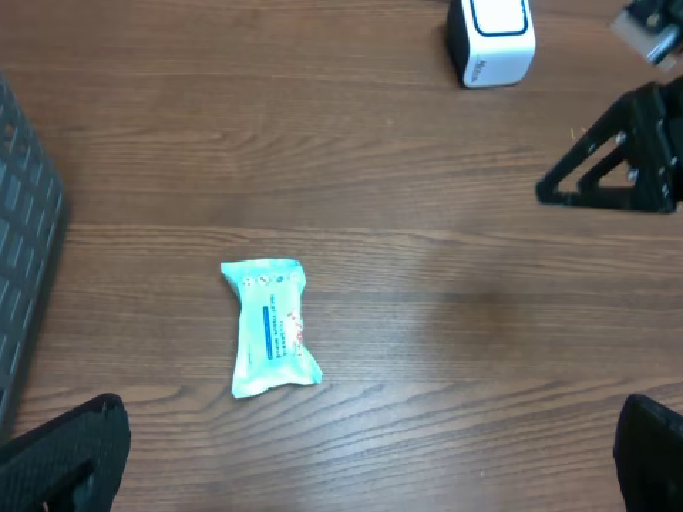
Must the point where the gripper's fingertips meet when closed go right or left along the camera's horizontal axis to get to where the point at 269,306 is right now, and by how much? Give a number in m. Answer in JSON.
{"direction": "left", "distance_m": 0.068}

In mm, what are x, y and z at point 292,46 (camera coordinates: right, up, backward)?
(-63, 271, -598)

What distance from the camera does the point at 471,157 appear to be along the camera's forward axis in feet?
1.80

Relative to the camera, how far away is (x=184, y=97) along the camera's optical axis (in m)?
0.55

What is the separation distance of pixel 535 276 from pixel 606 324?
8.9 centimetres

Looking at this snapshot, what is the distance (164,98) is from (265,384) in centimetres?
35.8

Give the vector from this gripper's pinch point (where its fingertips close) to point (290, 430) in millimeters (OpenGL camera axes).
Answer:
(-48, -121, -317)

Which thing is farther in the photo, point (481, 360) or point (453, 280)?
point (453, 280)

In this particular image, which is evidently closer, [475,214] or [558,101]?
[475,214]

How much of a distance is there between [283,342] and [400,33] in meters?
0.46

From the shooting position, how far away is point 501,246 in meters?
0.50

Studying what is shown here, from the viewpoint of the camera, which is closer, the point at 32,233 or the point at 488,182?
the point at 32,233

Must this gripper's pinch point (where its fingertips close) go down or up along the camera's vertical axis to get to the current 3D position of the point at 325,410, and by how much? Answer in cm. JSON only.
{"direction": "down", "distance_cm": 10.7}

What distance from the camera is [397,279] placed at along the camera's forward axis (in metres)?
0.48

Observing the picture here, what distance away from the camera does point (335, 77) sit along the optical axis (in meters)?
0.58

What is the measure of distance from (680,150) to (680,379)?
13.43 inches

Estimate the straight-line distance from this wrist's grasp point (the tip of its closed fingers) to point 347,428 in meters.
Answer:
0.34

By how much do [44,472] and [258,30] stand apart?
2.055 feet

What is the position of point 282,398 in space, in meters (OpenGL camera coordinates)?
(-0.053, -0.130, -0.423)

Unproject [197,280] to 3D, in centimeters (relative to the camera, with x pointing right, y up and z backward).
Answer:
(-14.1, -2.4, -46.1)

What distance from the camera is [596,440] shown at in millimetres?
427

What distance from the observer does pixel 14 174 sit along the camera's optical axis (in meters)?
0.36

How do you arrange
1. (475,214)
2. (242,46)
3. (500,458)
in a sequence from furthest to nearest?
(242,46), (475,214), (500,458)

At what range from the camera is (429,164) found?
0.54 m

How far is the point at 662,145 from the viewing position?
22.6cm

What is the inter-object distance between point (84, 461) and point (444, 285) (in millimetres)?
425

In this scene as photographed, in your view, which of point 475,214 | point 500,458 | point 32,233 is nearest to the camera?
point 32,233
